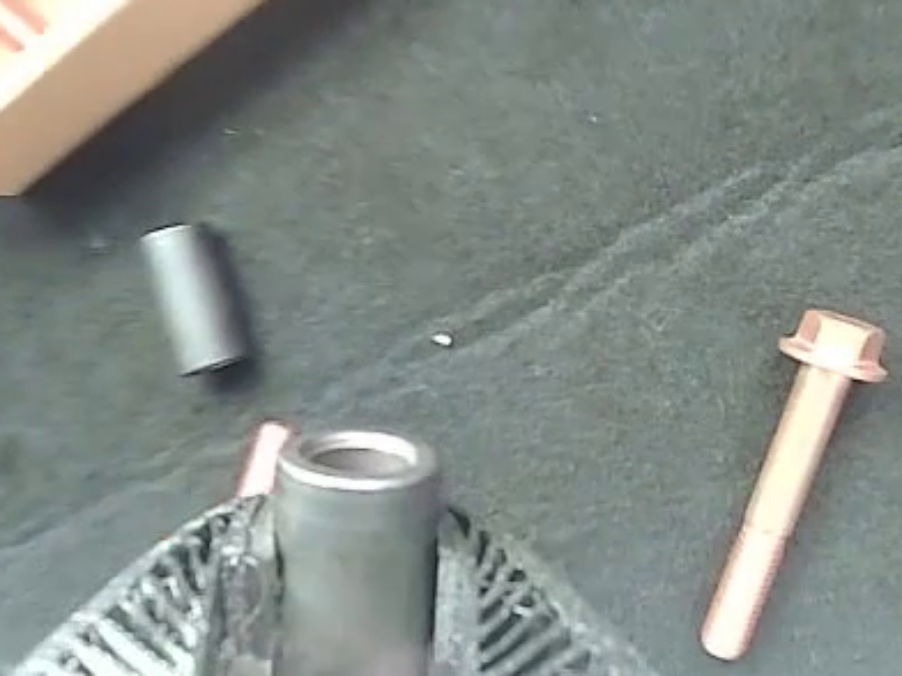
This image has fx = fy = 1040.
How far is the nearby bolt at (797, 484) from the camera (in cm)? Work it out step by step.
Actual span ≈ 6.8 cm
Edge pixels: (761, 615), (844, 316)
Span in pixels = √((844 − 761)² + (615 − 316)²) = 310 px
Distance = focal length × actual span ÷ span in pixels = 1040 × 6.8 ÷ 310 = 22.8 cm
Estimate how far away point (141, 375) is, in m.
0.28
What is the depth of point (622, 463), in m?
0.24
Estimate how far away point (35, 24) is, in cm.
26.6
